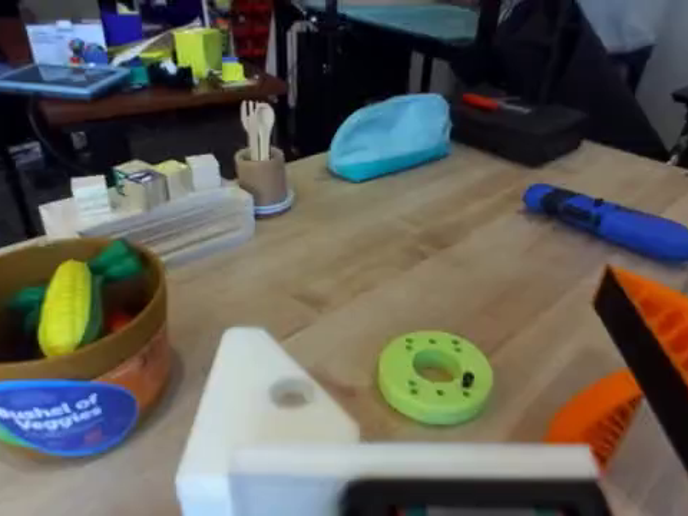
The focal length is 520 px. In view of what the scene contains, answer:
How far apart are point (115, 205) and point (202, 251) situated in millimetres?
97

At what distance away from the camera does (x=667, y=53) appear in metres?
2.124

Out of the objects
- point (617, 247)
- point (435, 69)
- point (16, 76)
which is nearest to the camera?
point (617, 247)

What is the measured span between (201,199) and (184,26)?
4.202ft

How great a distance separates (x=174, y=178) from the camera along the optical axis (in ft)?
1.818

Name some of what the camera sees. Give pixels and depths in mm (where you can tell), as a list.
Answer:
- bare white holder (265, 409)
- bucket (56, 367): 287 mm

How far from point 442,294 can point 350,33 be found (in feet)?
6.186

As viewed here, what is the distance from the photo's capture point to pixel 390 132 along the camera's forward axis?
29.98 inches

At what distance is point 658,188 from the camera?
77.3cm

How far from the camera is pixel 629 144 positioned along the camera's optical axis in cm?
178.5

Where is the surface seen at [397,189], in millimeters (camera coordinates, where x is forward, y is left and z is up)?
(730, -76, 95)

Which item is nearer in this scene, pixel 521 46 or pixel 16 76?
pixel 521 46

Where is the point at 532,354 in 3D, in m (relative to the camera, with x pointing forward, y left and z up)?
(0.447, -0.163, -0.084)

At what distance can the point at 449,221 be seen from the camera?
65.5 cm

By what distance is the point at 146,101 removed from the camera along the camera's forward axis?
4.748ft

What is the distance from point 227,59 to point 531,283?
4.552 feet

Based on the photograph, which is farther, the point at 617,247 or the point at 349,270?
the point at 617,247

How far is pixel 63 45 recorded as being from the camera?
62.36 inches
